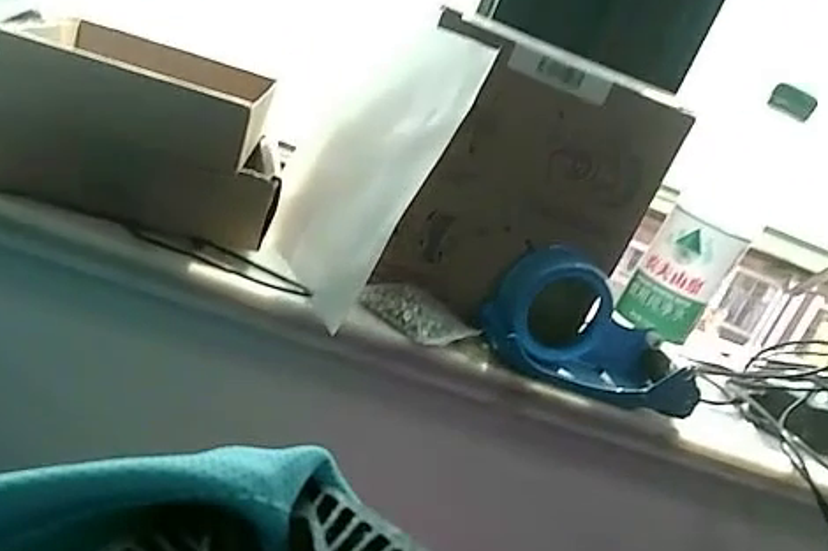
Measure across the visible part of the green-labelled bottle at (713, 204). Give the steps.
Physical size ≈ 6.0 cm
Edges: (685, 185), (756, 233)
Size in pixels = √((756 - 685)² + (233 - 185)²) = 86 px
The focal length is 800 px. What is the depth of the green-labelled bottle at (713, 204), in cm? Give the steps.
Distance = focal length · physical size / size in pixels = 800 · 6.0 / 86 = 55.8 cm
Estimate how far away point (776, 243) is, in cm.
84.8
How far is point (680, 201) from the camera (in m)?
0.60
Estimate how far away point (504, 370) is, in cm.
55.4
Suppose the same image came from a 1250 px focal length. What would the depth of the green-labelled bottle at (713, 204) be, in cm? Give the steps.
Distance = focal length · physical size / size in pixels = 1250 · 6.0 / 86 = 87.2 cm
